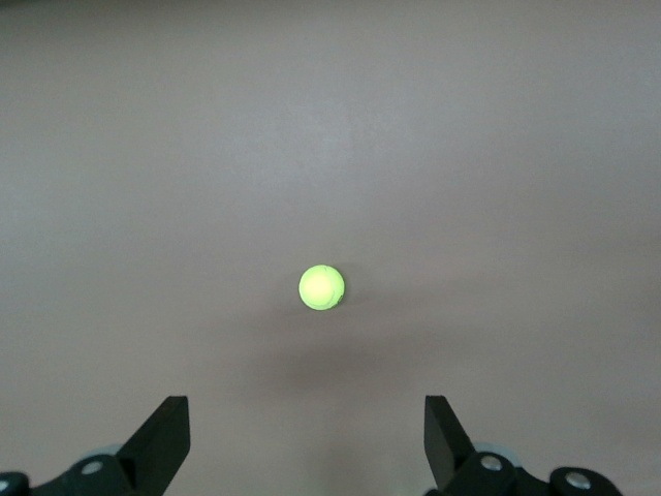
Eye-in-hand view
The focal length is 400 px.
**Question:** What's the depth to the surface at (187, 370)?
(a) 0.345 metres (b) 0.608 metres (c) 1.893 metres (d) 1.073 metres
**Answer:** (b) 0.608 metres

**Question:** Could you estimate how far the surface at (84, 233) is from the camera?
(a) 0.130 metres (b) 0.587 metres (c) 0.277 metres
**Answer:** (b) 0.587 metres

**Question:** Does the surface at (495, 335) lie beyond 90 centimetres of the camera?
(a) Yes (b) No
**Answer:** (b) No

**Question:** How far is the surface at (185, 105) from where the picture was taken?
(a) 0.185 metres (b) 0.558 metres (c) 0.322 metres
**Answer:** (b) 0.558 metres

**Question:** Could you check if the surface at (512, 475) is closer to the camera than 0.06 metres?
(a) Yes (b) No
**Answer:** (b) No

